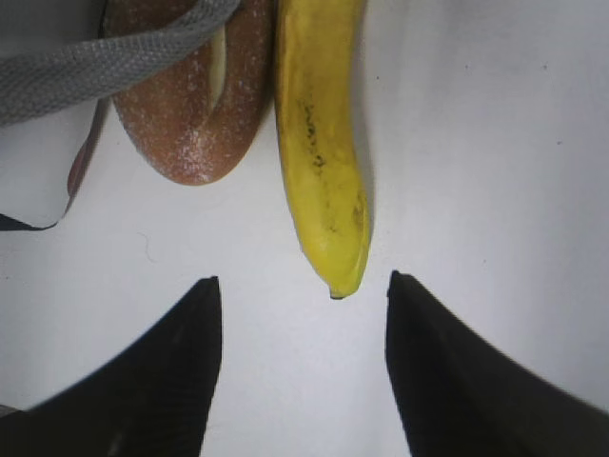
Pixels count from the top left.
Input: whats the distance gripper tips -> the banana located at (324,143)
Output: 9 centimetres.
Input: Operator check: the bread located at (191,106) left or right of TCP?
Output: Left.
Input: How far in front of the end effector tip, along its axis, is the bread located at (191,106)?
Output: 9 centimetres.
